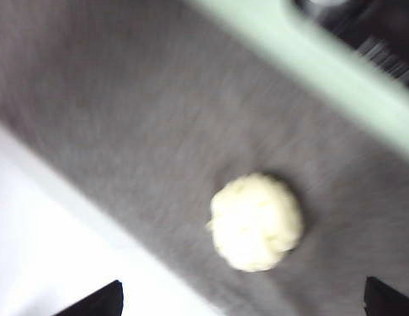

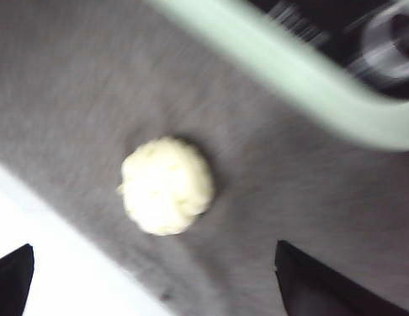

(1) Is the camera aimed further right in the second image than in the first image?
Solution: yes
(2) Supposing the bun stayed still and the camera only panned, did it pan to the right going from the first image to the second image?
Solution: yes
